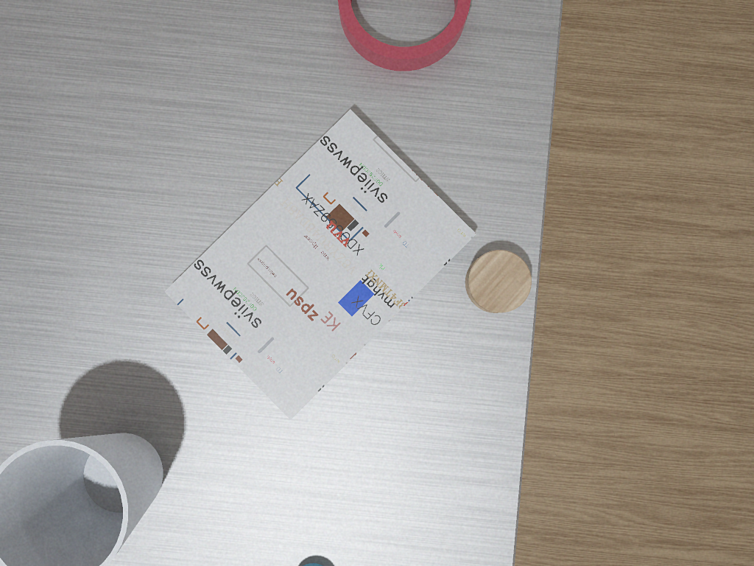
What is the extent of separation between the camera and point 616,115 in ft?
3.90

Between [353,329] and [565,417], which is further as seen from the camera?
[565,417]

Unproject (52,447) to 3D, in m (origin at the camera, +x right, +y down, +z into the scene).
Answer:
(-0.193, 0.098, 0.428)

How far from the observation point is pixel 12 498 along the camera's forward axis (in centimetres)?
42.5

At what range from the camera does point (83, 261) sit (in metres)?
0.52

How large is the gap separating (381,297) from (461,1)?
0.21 m

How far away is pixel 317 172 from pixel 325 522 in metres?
0.25

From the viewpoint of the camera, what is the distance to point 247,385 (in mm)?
512

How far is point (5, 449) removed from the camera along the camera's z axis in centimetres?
50.9

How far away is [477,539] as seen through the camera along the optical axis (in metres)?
0.51

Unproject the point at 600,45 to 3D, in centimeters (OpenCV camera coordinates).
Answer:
(37.1, -39.4, 119.5)

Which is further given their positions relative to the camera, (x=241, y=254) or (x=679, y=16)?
(x=679, y=16)

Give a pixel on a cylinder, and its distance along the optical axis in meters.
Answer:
[498, 281], 0.495 meters

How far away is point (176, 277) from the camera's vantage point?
1.694ft

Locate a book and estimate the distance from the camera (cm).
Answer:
(320, 264), 49.8 cm

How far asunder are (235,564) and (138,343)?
0.17m

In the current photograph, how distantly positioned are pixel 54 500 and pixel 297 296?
20.4cm

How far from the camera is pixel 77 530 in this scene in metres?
0.47
